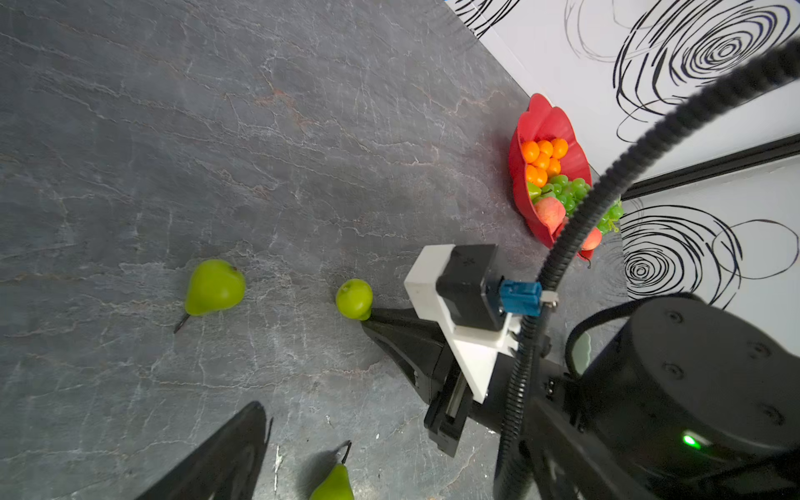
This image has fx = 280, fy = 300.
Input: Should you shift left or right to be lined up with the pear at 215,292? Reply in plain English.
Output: Left!
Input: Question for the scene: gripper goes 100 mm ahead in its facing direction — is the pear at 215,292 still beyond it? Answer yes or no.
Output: No
